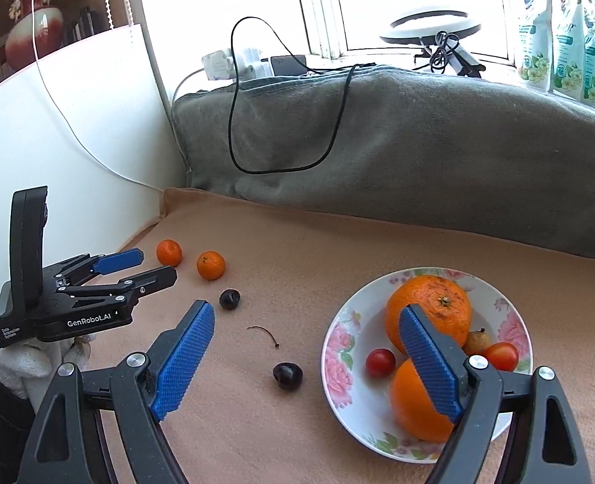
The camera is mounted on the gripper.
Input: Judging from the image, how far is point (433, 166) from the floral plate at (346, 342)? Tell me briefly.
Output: 19.0 cm or so.
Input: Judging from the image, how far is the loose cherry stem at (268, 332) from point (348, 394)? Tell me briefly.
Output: 11.0 cm or so.
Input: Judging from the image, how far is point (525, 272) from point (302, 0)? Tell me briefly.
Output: 109.4 cm or so.
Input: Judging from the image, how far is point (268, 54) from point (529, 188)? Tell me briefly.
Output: 40.1 cm or so.
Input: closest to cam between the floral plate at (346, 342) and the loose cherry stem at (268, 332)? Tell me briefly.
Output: The floral plate is nearer.
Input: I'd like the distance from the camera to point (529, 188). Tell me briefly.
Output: Approximately 20.1 cm.
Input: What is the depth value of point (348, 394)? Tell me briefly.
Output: Roughly 17.8 cm.
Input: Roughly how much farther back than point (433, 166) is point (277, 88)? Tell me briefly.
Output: Around 4.1 cm deeper.
